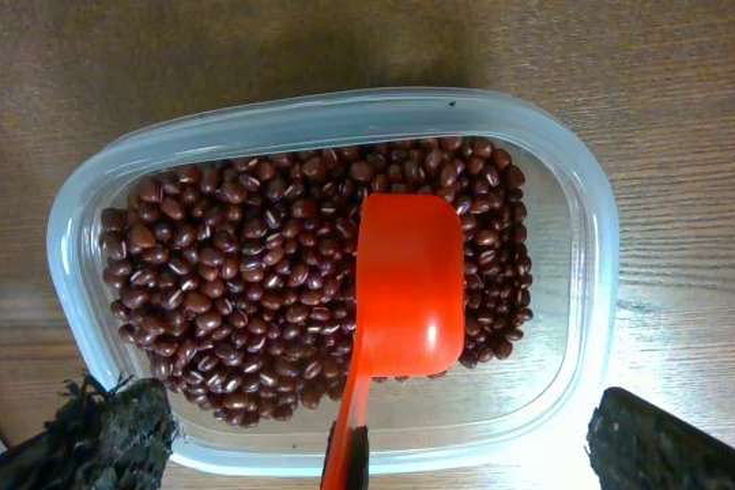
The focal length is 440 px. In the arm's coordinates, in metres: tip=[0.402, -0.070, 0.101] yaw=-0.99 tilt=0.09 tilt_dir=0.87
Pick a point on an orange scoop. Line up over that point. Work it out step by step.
Orange scoop: at (410, 240)
Spot straight below the gripper: (389, 331)
Error right in the image ≈ 0.005 m
Error up in the image ≈ 0.024 m
Image right, in the arm's axes = (cos(yaw), sin(yaw)) = (cos(-0.99), sin(-0.99)) = (0.549, -0.836)
Image up, in the arm's axes = (-sin(yaw), cos(yaw)) = (0.836, 0.549)
Move = error right × image right + error up × image up = 0.005 × (0.549, -0.836) + 0.024 × (0.836, 0.549) = (0.023, 0.009) m
Target = tip + move = (0.402, -0.070) + (0.023, 0.009) = (0.425, -0.061) m
Distance to move = √(0.023² + 0.009²) = 0.025 m
Lined up already (within 0.02 m)? 0.025 ≥ 0.02, so no
